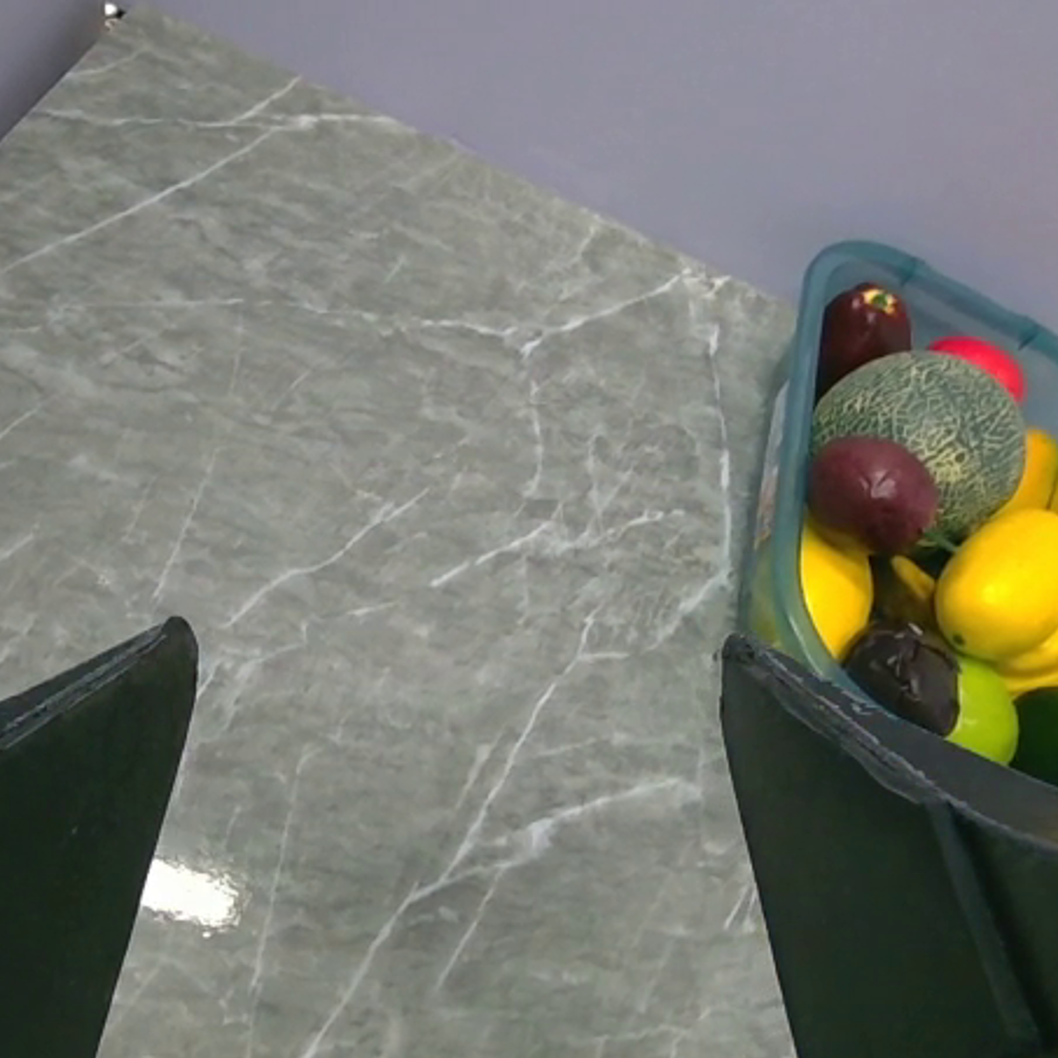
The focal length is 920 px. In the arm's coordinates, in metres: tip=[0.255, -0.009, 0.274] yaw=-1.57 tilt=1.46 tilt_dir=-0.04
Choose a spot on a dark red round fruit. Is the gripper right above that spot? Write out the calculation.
Dark red round fruit: at (872, 491)
Spot straight below the gripper: (243, 923)
Offset right in the image ≈ 0.253 m
Offset up in the image ≈ 0.197 m
Image right, in the arm's axes = (cos(yaw), sin(yaw)) = (cos(-1.57), sin(-1.57)) = (0.001, -1.000)
Image up, in the arm's axes = (-sin(yaw), cos(yaw)) = (1.000, 0.001)
Move = offset right × image right + offset up × image up = 0.253 × (0.001, -1.000) + 0.197 × (1.000, 0.001) = (0.197, -0.253) m
New position = tip + move = (0.255, -0.009) + (0.197, -0.253) = (0.452, -0.262) m
Distance to move = √(0.197² + (-0.253)²) = 0.321 m
Lined up (within 0.02 m)? 0.321 ≥ 0.02, so no
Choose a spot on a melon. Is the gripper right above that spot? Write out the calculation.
Melon: at (919, 398)
Spot straight below the gripper: (243, 923)
Offset right in the image ≈ 0.293 m
Offset up in the image ≈ 0.263 m
Image right, in the arm's axes = (cos(yaw), sin(yaw)) = (cos(-1.57), sin(-1.57)) = (0.001, -1.000)
Image up, in the arm's axes = (-sin(yaw), cos(yaw)) = (1.000, 0.001)
Move = offset right × image right + offset up × image up = 0.293 × (0.001, -1.000) + 0.263 × (1.000, 0.001) = (0.263, -0.293) m
New position = tip + move = (0.255, -0.009) + (0.263, -0.293) = (0.518, -0.302) m
Distance to move = √(0.263² + (-0.293)²) = 0.394 m
Lined up (within 0.02 m)? 0.394 ≥ 0.02, so no
